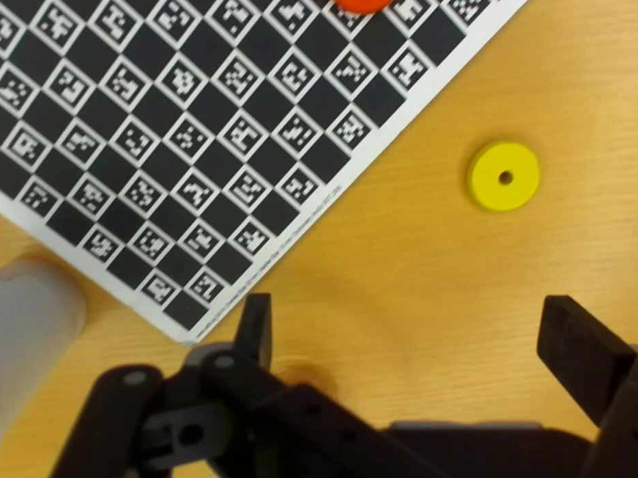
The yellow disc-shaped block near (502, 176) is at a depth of 27 cm.
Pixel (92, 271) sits 29 cm from the camera.
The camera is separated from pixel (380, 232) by 29 cm.
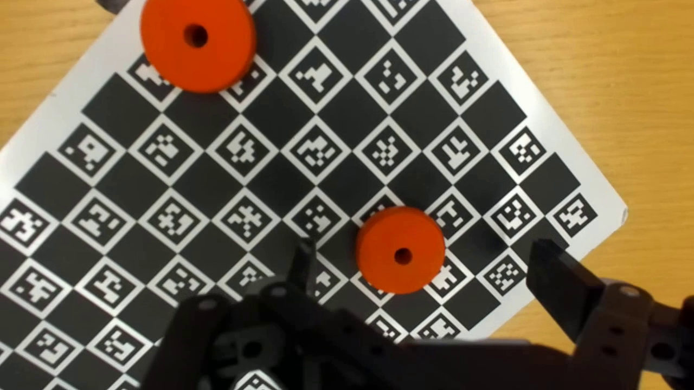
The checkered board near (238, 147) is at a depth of 15 cm.
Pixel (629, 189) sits 18 cm from the camera.
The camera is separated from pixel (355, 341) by 9 cm.
